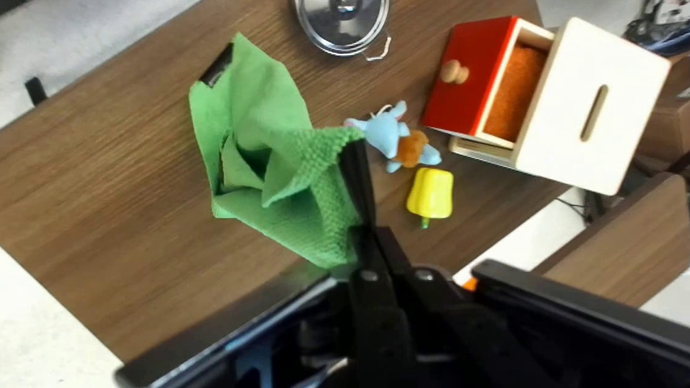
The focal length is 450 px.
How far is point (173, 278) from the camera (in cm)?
47.8
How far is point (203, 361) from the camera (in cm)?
9.2
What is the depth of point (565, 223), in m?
1.697
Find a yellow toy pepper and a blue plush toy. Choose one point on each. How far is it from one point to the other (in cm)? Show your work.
Yellow toy pepper: pixel (429, 203), depth: about 50.8 cm
Blue plush toy: pixel (383, 128), depth: about 46.8 cm
Difference across the image: about 9.8 cm
Depth difference = 50.8 - 46.8 = 4.0 cm
Total distance = sqrt(difference across the image^2 + depth difference^2) = sqrt(9.8^2 + 4.0^2) = 10.6 cm
